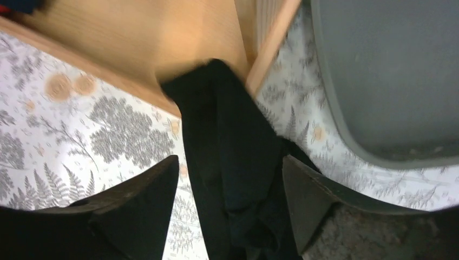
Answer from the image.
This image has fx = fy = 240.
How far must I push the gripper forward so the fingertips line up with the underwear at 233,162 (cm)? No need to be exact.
Estimated 5 centimetres.

